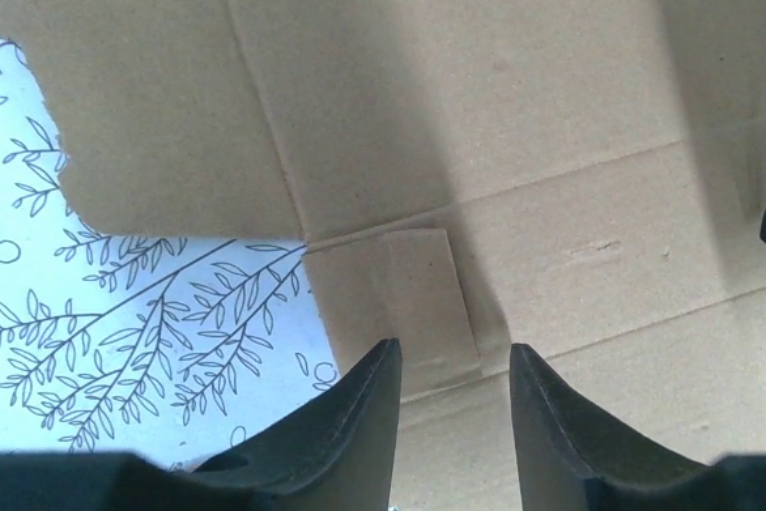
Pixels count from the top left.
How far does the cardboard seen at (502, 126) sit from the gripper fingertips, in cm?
It measures 6.1 cm.
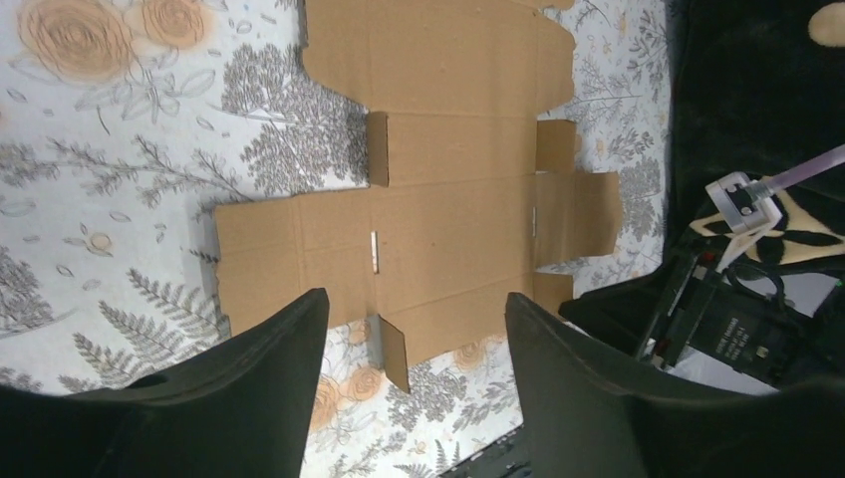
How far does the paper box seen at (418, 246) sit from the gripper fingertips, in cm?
It measures 17.6 cm.
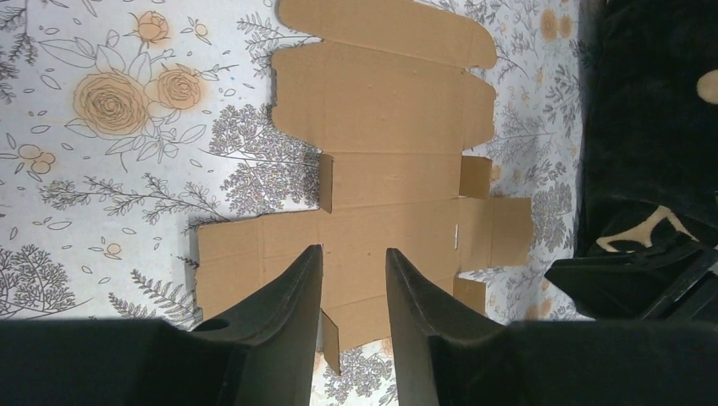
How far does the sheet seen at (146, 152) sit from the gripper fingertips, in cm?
It measures 17.6 cm.
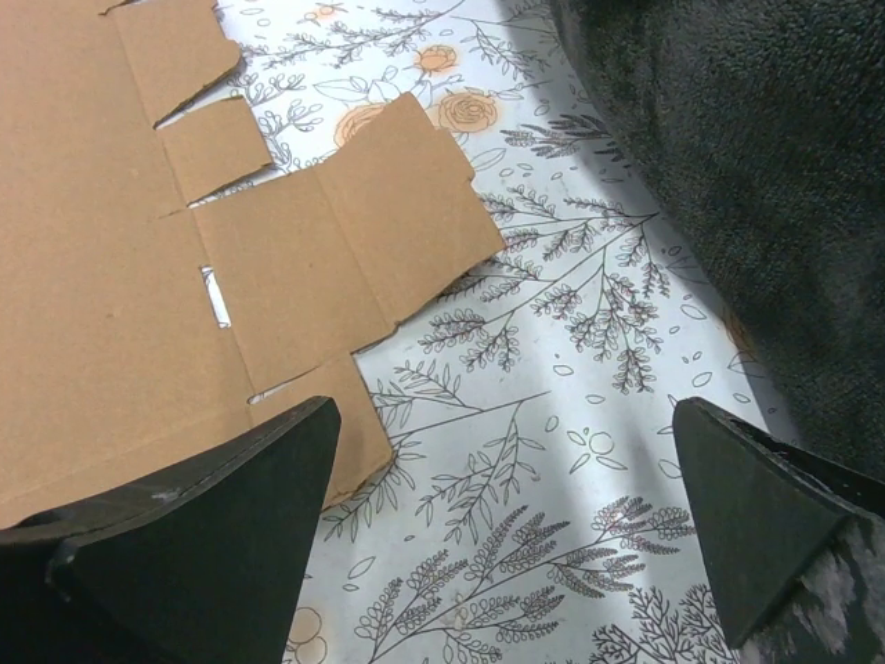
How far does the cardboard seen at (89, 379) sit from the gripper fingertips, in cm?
It measures 15.1 cm.
